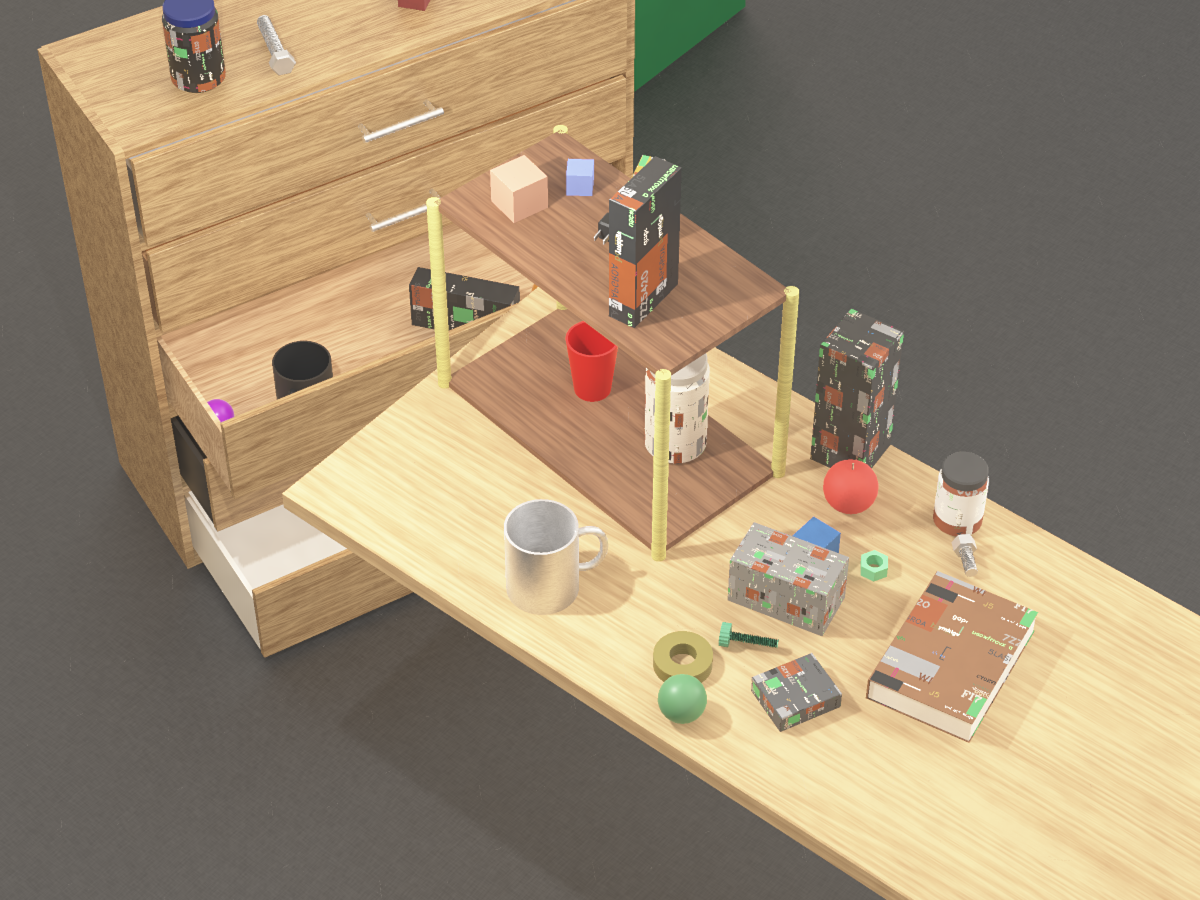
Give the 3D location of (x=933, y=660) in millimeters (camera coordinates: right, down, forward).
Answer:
(386, 244, 2918)

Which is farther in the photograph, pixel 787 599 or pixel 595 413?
pixel 595 413

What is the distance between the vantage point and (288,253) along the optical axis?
3.67 meters

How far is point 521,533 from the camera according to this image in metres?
3.02

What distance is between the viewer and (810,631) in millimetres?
2991

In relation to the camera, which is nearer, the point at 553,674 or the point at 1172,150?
the point at 553,674

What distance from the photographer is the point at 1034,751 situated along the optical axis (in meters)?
2.87

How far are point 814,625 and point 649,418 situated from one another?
0.35m

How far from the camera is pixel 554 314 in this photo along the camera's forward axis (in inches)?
132.29

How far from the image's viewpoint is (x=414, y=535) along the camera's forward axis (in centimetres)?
309.9

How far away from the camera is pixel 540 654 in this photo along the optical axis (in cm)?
296.9

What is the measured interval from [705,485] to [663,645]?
271 mm

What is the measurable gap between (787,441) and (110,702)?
1.26m

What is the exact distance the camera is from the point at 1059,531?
4.07 m

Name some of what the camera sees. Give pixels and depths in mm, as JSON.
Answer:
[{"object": "ball", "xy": [682, 698], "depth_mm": 2859}, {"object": "box", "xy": [787, 578], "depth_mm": 2952}]

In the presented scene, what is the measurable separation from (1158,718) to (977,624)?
0.23 meters

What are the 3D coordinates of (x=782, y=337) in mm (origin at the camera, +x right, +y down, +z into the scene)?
(217, -134, 2996)

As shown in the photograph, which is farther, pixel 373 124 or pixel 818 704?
pixel 373 124
